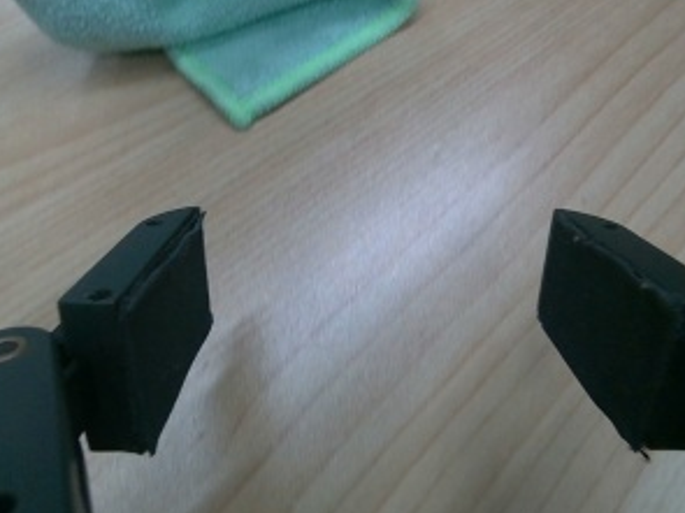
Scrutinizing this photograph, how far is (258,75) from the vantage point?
0.16 metres

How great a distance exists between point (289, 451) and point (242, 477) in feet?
0.04

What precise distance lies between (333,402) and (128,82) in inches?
4.64

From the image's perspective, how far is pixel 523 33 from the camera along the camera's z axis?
172 millimetres

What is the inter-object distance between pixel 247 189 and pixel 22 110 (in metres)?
0.08

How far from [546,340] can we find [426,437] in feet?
0.13

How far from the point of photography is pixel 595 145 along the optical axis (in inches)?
6.03

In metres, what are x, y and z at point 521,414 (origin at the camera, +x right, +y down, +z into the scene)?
(0.043, 0.038, 0.120)

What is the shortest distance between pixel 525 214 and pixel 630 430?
0.08 metres

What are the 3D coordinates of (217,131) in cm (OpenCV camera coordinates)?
(-3.8, -3.8, 15.1)

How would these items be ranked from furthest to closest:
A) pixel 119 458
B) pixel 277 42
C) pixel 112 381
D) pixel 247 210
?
pixel 277 42 > pixel 247 210 > pixel 119 458 > pixel 112 381

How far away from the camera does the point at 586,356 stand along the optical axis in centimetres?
8.9

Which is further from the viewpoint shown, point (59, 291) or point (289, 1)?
point (289, 1)

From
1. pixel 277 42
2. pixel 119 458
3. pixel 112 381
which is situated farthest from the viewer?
pixel 277 42

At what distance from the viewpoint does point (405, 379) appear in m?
0.12

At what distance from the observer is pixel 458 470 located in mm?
115

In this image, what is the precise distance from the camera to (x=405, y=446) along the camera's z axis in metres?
0.12

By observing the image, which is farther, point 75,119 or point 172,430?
point 75,119

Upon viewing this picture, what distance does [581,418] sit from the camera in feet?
0.39

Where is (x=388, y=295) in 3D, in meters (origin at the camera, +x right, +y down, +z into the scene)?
(0.012, 0.010, 0.131)

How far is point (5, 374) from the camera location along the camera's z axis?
65mm

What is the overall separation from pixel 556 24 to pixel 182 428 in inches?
6.88

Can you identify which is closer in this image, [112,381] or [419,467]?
[112,381]
